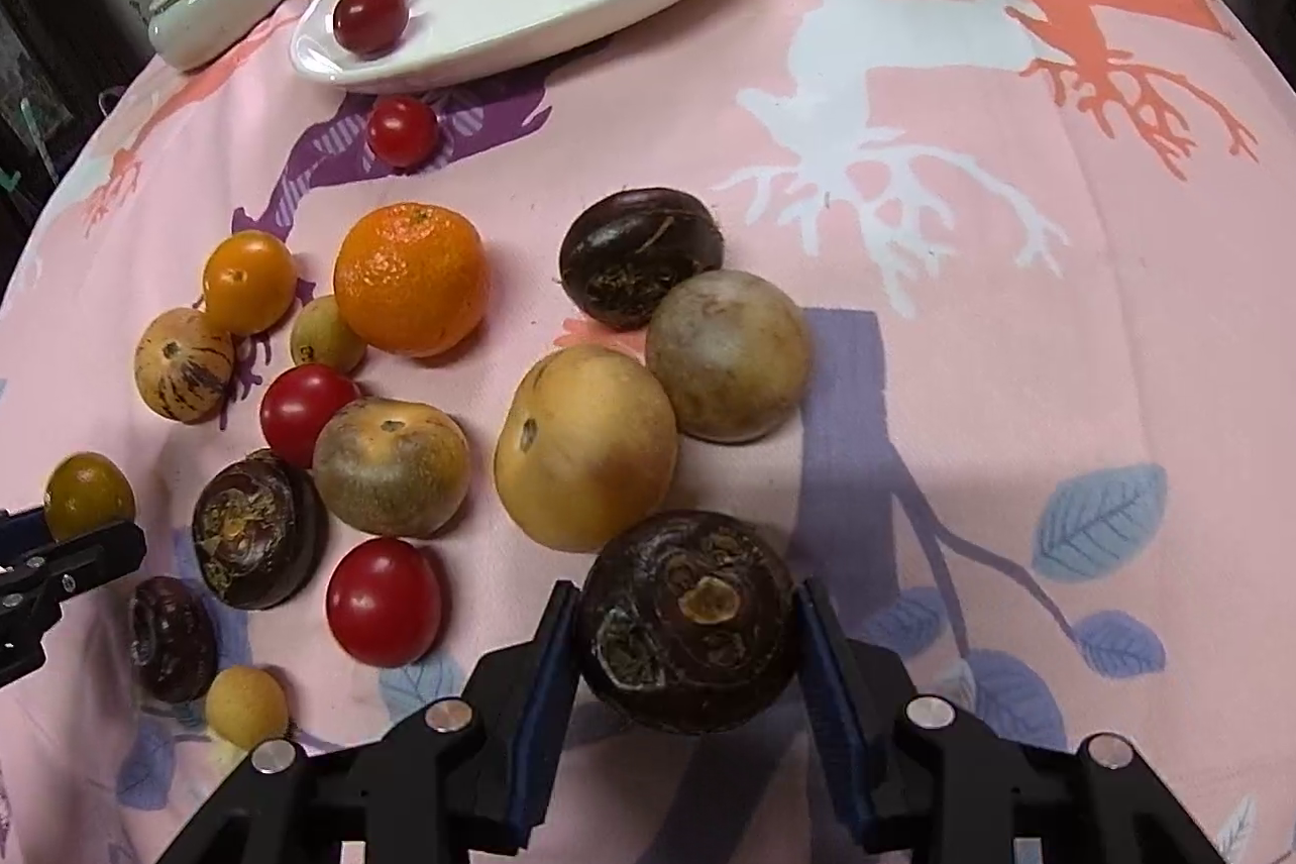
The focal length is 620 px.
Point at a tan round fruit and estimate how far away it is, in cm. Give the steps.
Pixel: (585, 446)
Edges: (552, 549), (624, 353)
Apparent size = √((624 - 552)² + (549 - 353)²) = 209 px
Real size ≈ 4.5 cm
Depth = focal length · real size / apparent size = 620 · 4.5 / 209 = 13.3 cm
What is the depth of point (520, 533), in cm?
15.4
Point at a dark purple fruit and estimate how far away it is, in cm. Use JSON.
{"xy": [689, 621], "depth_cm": 10.5}
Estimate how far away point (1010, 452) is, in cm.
14.4
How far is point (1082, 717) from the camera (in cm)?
11.8
